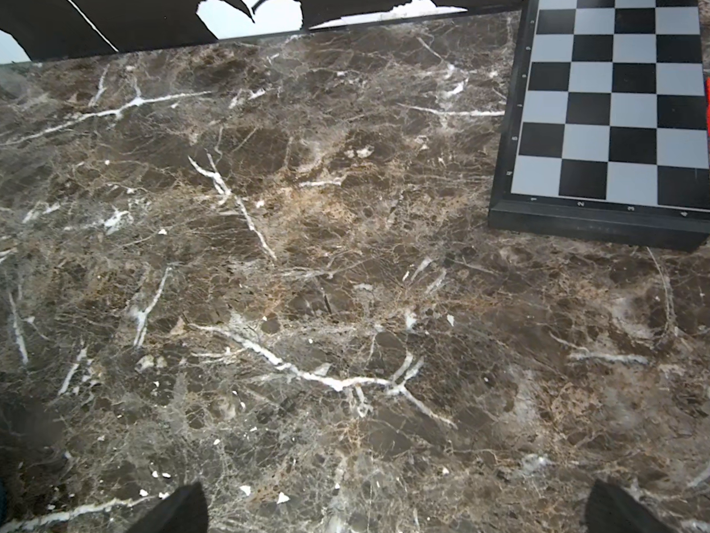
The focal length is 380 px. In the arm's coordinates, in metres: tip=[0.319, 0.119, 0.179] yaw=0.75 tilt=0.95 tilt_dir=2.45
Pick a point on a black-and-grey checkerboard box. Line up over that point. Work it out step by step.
Black-and-grey checkerboard box: at (605, 138)
Where the gripper would land: (442, 496)
Error right in the image ~ 0.136 m
Error up in the image ~ 0.224 m
Image right, in the arm's axes = (cos(yaw), sin(yaw)) = (cos(0.75), sin(0.75)) = (0.732, 0.682)
Image up, in the arm's axes = (-sin(yaw), cos(yaw)) = (-0.682, 0.732)
Move = error right * image right + error up * image up = 0.136 * (0.732, 0.682) + 0.224 * (-0.682, 0.732) = (-0.053, 0.257) m
Target = tip + move = (0.319, 0.119) + (-0.053, 0.257) = (0.266, 0.376) m
Length of the move = sqrt((-0.053)**2 + 0.257**2) = 0.262 m
Lined up before moving (within 0.02 m)? 0.262 >= 0.02, so no
